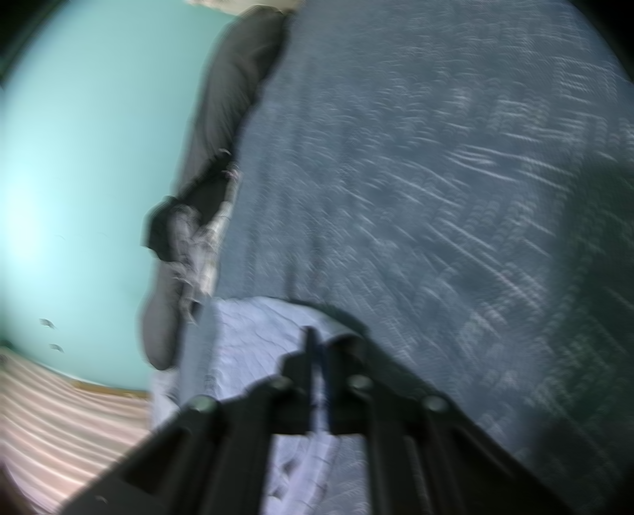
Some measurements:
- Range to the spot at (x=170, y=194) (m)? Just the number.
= 0.994
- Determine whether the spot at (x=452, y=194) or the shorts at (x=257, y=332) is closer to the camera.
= spot at (x=452, y=194)
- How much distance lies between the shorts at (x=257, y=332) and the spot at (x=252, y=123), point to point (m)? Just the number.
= 0.594
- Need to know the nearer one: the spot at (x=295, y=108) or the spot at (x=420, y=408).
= spot at (x=420, y=408)
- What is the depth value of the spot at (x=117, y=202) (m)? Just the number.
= 0.898
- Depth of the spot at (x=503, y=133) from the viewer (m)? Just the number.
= 0.055
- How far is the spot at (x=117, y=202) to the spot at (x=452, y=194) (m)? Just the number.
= 1.389
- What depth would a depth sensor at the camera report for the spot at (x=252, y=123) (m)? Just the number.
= 0.561
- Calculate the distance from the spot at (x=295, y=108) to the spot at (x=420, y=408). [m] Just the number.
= 0.330
